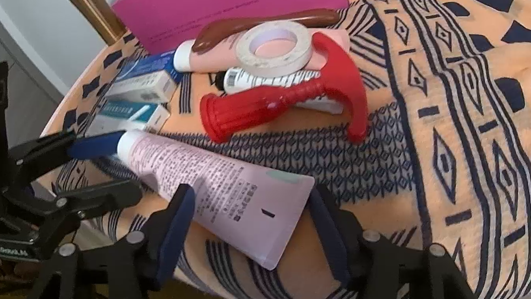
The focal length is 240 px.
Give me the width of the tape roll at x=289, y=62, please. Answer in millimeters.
57

